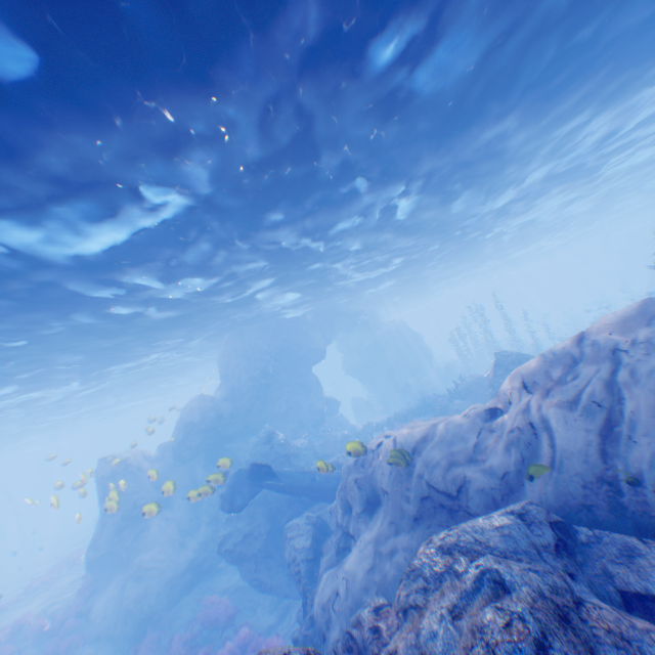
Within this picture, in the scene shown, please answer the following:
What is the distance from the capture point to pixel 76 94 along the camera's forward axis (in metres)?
5.77

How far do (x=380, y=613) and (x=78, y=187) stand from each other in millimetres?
10922

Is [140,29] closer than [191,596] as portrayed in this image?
Yes

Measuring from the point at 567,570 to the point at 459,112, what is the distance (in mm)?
11523

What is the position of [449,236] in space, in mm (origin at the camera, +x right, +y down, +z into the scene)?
(8717, -6456, 23344)

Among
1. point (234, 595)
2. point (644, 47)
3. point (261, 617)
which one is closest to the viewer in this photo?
point (644, 47)

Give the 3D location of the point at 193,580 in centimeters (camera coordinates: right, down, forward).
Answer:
(-691, 1311, 1695)

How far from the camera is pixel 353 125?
9.03m

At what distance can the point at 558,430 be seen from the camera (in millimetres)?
6285

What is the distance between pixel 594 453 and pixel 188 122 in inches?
404

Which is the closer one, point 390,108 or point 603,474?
point 603,474

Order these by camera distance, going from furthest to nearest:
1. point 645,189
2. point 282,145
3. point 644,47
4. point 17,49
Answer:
1. point 645,189
2. point 644,47
3. point 282,145
4. point 17,49

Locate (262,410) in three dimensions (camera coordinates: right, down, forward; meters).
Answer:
(-4.91, 6.30, 24.73)

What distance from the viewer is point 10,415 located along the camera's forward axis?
86.8 feet

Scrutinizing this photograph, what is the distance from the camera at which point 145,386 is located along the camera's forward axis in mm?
36500

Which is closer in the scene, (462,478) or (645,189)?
(462,478)

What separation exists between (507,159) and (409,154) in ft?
20.5

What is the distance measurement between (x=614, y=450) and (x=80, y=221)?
42.3ft

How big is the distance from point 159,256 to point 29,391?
1863 centimetres

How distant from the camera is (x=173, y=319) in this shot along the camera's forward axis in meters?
18.8

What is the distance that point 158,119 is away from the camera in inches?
267

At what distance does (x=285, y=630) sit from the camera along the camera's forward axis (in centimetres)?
1286

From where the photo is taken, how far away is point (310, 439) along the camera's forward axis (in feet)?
79.8
